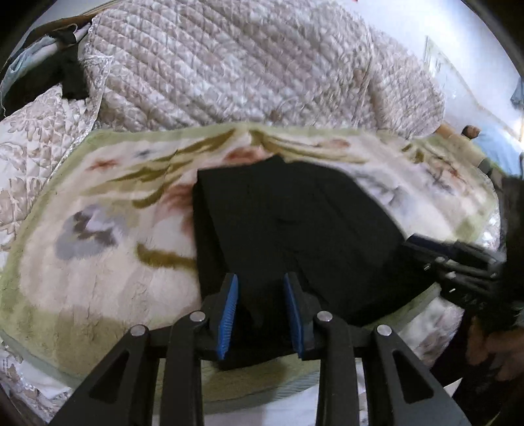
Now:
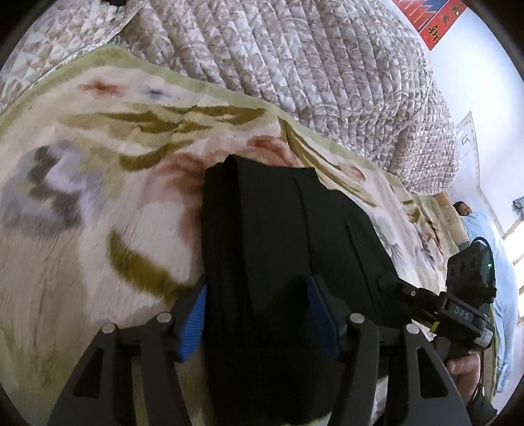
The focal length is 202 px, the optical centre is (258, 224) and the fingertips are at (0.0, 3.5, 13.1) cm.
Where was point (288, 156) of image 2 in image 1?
[259, 155]
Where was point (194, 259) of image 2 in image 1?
[192, 242]
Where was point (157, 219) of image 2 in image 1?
[165, 228]
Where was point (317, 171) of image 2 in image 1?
[292, 156]
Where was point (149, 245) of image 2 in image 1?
[162, 243]
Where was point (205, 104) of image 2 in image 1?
[184, 146]
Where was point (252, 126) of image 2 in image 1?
[226, 146]
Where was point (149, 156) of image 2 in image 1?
[153, 195]
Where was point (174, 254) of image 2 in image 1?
[178, 243]
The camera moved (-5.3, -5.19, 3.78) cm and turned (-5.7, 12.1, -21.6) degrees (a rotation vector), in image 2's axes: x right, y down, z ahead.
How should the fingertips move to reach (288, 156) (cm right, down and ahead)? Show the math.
Same point in image 1: (259, 155)
Lens distortion: small
Without the rotation = (259, 155) rotated by (5.7, -12.1, 21.6) degrees = (247, 129)
Parallax in x = 247 - 288 = -41 px
Pixels from centre = 247 - 258 = -11 px
Depth = (focal length * move right - pixels from centre * move ahead) / parallax = (202 * (-5.3) - (-11) * 3.78) / (-41) = (-1070.6 - (-41.58)) / (-41) = -1029.02 / (-41) = 25.1 cm
Right of the camera: about 3.8 cm
Down from the camera: about -8.9 cm
From the fingertips = (right, down, depth) - fingertips = (3.8, -8.9, 25.1) - (0.0, 3.5, 13.1) = (3.8, -12.4, 12.0) cm
Between the fingers? no
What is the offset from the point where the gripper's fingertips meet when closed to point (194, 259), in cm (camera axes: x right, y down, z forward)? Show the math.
Same point in image 1: (192, 242)
Lens distortion: small
Without the rotation = (192, 242) rotated by (5.7, -12.1, 21.6) degrees = (143, 186)
Parallax in y = 186 - 259 = -73 px
Pixels from centre = 186 - 224 = -38 px
Depth = (focal length * move down - pixels from centre * move ahead) / parallax = (202 * (-5.19) - (-38) * 3.78) / (-73) = (-1048.38 - (-143.64)) / (-73) = -904.74 / (-73) = 12.4 cm
Right of the camera: about -4.2 cm
Down from the camera: about 2.2 cm
From the fingertips = (right, down, depth) - fingertips = (-4.2, 2.2, 12.4) - (0.0, 3.5, 13.1) = (-4.2, -1.3, -0.7) cm
Between the fingers? maybe
